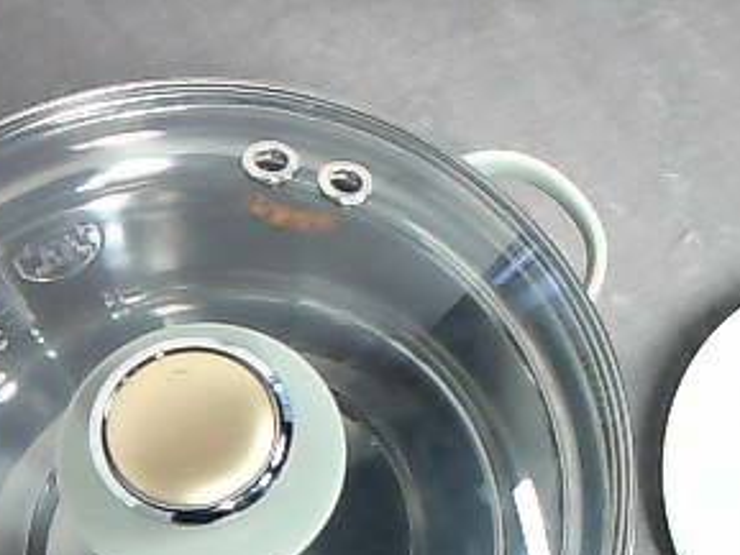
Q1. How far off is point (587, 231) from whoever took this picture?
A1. Approximately 397 millimetres

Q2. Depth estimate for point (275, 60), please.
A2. Approximately 563 millimetres

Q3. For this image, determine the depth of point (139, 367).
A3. Approximately 296 millimetres

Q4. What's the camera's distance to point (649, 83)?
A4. Approximately 571 millimetres

